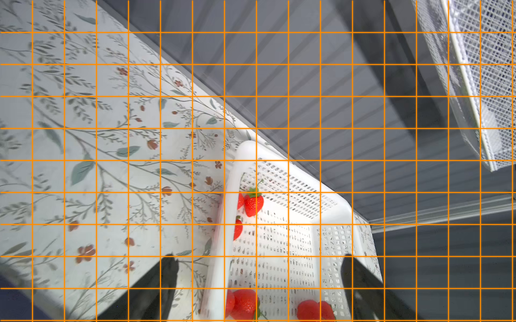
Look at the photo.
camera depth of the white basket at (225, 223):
8.0 in
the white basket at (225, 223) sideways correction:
left: 1.4 in
